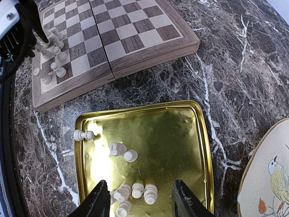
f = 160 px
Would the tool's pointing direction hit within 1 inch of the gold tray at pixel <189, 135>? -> no
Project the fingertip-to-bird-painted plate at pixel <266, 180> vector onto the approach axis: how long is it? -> Roughly 1.3 inches.
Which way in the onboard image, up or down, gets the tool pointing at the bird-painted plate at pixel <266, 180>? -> Head down to aim at the bird-painted plate at pixel <266, 180>.
